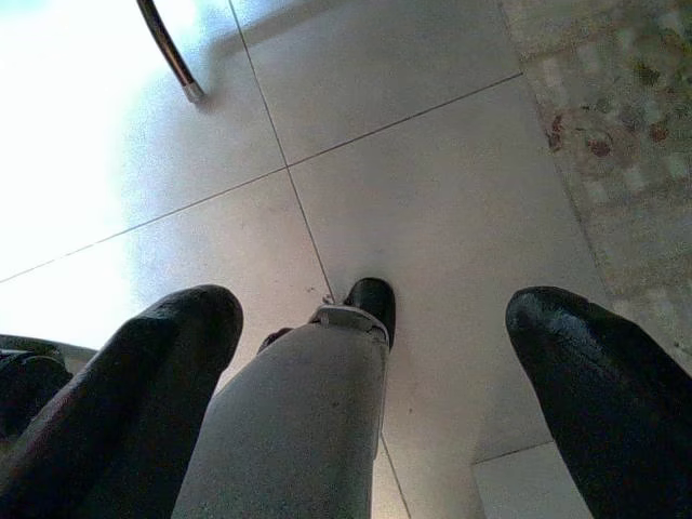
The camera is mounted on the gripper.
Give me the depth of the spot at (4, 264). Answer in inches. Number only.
27.6

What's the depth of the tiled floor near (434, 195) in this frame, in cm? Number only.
61.1

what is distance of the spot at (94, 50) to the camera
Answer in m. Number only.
0.673

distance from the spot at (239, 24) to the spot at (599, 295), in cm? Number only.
64.1

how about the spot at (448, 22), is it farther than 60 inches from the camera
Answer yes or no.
No

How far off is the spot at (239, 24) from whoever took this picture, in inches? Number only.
25.2

